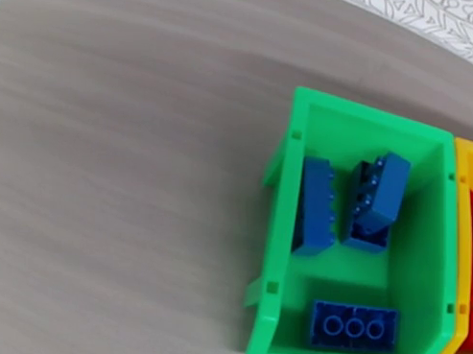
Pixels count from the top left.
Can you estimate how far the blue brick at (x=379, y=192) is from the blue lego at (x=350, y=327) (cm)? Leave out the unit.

9.6

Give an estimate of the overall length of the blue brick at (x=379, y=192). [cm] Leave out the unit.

5.6

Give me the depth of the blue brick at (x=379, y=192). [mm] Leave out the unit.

262

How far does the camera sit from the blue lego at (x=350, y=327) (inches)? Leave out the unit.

10.6

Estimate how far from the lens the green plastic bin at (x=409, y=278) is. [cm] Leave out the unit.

27.2

